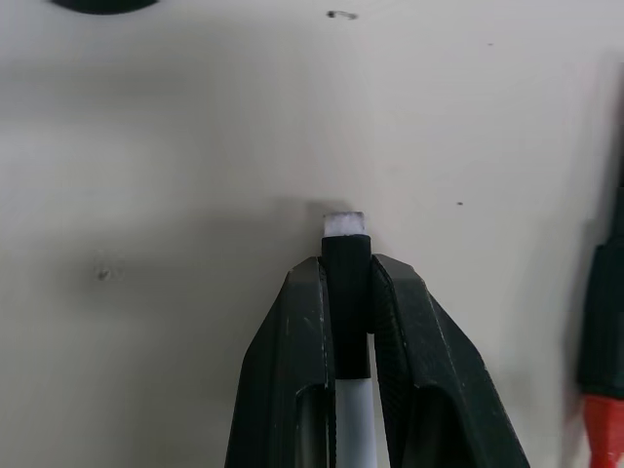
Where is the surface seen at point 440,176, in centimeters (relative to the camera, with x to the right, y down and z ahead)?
(3.6, -1.7, 10.8)

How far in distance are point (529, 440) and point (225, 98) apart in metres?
0.120

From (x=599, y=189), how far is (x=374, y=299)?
3.10 inches

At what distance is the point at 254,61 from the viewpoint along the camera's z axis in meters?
0.110

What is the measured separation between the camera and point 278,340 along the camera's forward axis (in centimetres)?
6.6

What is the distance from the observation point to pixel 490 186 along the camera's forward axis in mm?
108

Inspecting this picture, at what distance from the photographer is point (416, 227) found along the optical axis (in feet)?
0.338

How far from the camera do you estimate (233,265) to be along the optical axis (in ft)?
0.315

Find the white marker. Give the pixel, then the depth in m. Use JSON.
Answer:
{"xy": [351, 414], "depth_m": 0.088}

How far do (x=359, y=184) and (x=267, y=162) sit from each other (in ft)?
0.084

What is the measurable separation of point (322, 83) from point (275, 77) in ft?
0.044

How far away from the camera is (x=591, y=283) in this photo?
105 mm

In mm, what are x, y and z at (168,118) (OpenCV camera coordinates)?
(-39, -32, 104)

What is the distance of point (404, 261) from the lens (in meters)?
0.100

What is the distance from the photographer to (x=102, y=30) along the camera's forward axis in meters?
0.107
